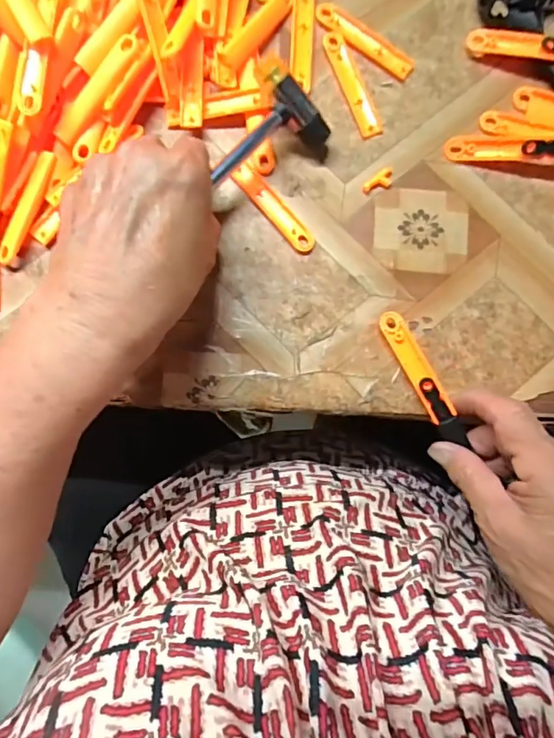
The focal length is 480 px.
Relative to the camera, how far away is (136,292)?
212 mm

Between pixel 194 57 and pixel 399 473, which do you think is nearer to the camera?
pixel 194 57

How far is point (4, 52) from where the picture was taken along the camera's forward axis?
0.942ft

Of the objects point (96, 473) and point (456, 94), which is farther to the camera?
point (96, 473)

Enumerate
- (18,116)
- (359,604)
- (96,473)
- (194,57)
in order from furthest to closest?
1. (96,473)
2. (194,57)
3. (18,116)
4. (359,604)

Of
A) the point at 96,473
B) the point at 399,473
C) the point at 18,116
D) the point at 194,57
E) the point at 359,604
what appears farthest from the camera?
the point at 96,473

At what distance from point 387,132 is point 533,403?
0.676 feet

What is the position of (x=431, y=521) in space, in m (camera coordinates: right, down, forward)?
(0.097, 0.096, 0.304)

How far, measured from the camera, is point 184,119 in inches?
12.34

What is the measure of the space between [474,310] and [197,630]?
0.821 feet

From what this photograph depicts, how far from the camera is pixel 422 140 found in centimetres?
32.8

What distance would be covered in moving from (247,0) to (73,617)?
41.2 centimetres

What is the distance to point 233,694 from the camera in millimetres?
177

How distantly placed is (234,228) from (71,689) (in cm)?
25.8

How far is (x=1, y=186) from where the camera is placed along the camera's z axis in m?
0.30

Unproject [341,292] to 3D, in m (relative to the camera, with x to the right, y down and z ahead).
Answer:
(0.042, -0.050, 0.316)

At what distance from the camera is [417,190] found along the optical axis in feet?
1.06

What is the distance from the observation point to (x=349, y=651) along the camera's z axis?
0.662 feet

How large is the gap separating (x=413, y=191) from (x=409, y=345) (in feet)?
0.35

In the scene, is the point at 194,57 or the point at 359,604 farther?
the point at 194,57

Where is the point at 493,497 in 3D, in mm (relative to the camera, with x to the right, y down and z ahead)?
(121, 72, 270)

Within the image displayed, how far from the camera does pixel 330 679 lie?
0.18 meters

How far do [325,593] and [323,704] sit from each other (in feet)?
0.23
